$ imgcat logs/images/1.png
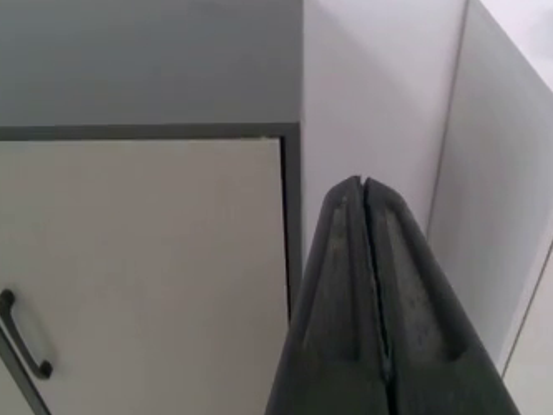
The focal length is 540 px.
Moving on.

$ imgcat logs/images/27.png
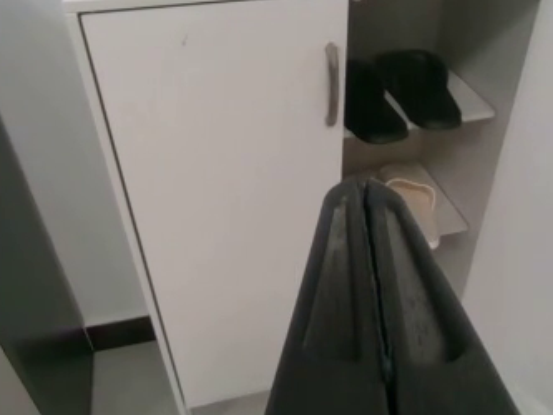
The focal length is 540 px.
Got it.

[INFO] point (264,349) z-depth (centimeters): 82
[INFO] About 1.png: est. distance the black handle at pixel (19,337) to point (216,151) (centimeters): 25
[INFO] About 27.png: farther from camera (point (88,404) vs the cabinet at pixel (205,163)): point (88,404)
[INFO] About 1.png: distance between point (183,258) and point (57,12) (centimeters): 27
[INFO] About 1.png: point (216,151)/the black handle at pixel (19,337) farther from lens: black handle at pixel (19,337)
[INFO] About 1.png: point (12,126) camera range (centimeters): 35
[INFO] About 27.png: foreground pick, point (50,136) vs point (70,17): point (70,17)
